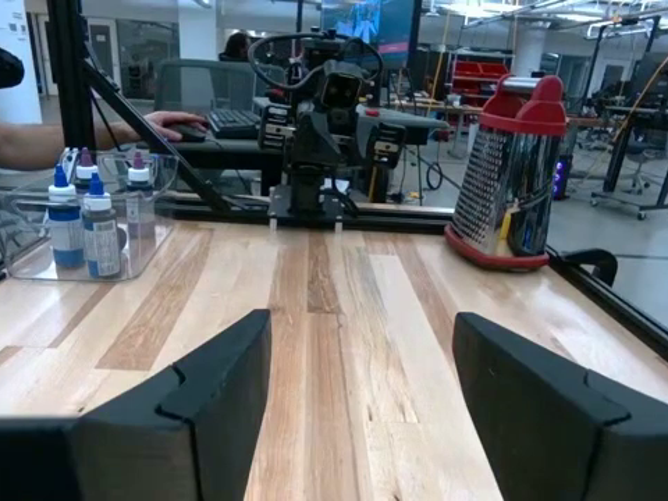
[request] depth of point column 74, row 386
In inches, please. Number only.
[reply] 13.6
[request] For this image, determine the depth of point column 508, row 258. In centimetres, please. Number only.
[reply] 63.2
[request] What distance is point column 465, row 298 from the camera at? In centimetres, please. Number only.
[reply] 55.4
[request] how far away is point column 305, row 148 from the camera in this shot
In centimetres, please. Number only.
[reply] 55.5
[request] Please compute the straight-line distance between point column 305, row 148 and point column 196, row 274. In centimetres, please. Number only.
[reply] 20.6
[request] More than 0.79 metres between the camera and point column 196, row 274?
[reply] No
